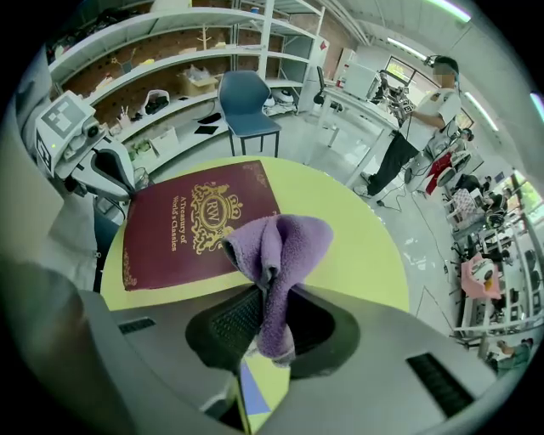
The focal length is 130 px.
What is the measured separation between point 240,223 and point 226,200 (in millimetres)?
39

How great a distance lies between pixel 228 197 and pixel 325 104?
1.164 meters

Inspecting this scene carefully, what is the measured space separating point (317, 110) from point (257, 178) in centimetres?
352.6

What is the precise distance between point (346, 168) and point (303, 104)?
1.724 meters

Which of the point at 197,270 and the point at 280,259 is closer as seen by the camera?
the point at 280,259

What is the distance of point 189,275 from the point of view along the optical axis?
0.380ft

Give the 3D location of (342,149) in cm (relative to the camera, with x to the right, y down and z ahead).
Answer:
(103.7, -107.0, 169.6)

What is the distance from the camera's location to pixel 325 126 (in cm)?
198.4

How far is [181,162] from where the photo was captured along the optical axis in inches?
45.91

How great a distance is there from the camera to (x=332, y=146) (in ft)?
5.531

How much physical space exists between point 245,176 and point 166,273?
0.533 feet

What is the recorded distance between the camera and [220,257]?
12.9cm

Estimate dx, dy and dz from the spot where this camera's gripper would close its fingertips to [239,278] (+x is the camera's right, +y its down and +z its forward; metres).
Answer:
(-0.039, 0.021, 0.043)

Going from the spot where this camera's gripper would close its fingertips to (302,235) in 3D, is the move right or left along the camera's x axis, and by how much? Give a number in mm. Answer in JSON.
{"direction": "right", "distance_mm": 29}

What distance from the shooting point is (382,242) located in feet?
0.717

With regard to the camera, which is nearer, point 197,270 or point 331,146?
point 197,270

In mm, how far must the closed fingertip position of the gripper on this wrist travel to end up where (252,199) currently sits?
100

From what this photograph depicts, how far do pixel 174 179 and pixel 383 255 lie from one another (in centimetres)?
40.3

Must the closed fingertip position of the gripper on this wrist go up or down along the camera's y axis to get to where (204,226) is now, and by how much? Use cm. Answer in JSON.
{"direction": "up", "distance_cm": 4.4}

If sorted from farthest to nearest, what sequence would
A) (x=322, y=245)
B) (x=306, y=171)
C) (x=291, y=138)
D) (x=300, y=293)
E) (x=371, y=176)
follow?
1. (x=291, y=138)
2. (x=371, y=176)
3. (x=306, y=171)
4. (x=322, y=245)
5. (x=300, y=293)

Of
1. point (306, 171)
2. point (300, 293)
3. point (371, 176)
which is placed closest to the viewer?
point (300, 293)

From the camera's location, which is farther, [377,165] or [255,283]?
[377,165]

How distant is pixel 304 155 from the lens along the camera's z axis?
4.807 ft

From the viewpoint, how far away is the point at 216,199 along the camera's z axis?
0.158 m

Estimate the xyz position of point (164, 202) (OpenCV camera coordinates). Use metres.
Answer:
(-0.157, -0.024, 0.147)

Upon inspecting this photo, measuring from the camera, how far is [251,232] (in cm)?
10.7

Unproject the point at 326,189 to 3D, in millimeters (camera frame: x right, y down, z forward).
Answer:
(106, -63, 252)
